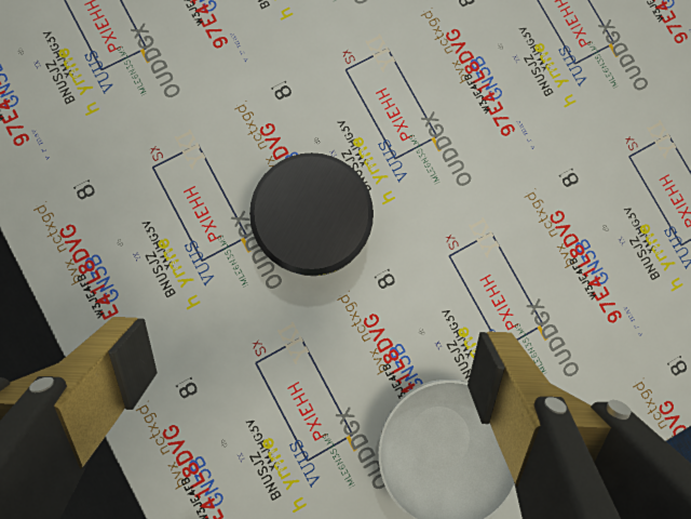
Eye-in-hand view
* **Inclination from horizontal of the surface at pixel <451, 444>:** 0 degrees
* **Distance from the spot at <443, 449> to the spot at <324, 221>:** 19.0 centimetres
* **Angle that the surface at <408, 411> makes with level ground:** 31 degrees
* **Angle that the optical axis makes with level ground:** 86 degrees
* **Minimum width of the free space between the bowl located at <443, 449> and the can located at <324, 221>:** 9.6 centimetres
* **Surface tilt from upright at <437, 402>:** 65 degrees
